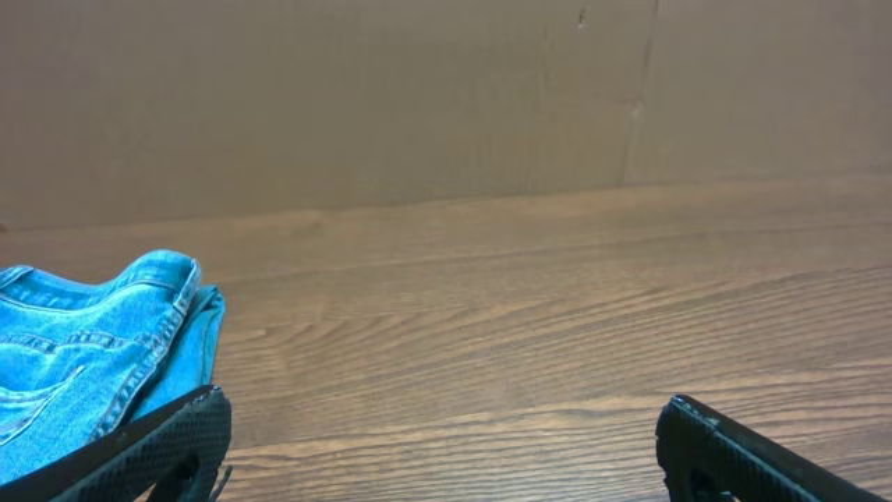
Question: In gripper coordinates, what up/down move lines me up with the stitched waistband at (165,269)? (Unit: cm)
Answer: Down: 9.5 cm.

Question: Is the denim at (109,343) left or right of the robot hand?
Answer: Left.

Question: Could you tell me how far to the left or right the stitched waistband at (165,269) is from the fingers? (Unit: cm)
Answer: Left: 22.0 cm.

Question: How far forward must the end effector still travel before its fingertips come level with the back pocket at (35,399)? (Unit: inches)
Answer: About 5.3 in.

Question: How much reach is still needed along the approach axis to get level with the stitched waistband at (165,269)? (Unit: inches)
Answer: About 9.3 in.

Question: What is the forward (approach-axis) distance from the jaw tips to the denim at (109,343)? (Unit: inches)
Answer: About 6.8 in.

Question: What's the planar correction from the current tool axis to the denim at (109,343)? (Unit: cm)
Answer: Left: 22.8 cm, then down: 11.7 cm.

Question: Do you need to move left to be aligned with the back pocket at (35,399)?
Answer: Yep.

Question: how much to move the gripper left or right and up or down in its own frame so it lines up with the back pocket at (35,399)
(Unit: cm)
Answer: Left: 25.2 cm, then down: 13.0 cm.

